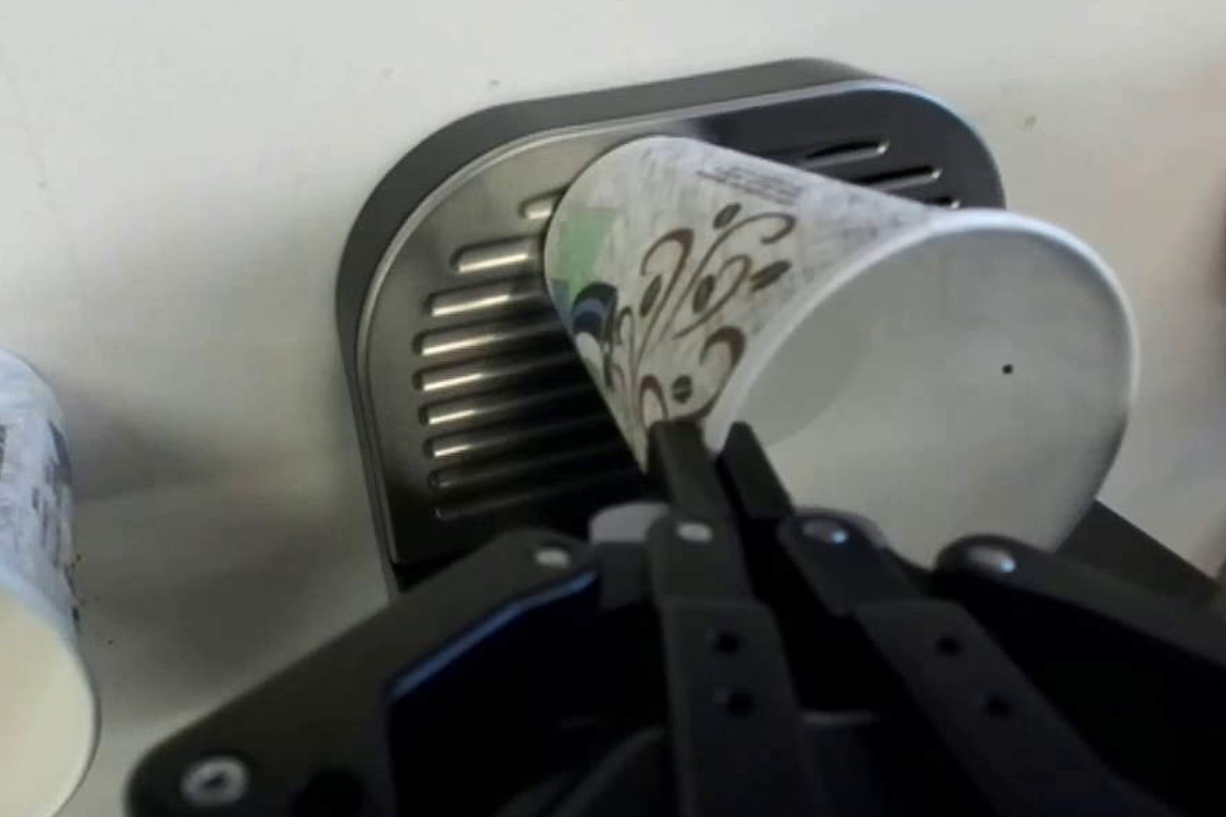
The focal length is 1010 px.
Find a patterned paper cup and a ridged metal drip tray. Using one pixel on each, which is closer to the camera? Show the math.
Patterned paper cup: pixel (930, 429), depth ≈ 22.0 cm
Ridged metal drip tray: pixel (490, 445), depth ≈ 28.9 cm
Compare the depths: 22.0 < 28.9
Answer: patterned paper cup
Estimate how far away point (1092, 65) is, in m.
0.334
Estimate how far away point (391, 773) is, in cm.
9.2
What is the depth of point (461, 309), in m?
0.266
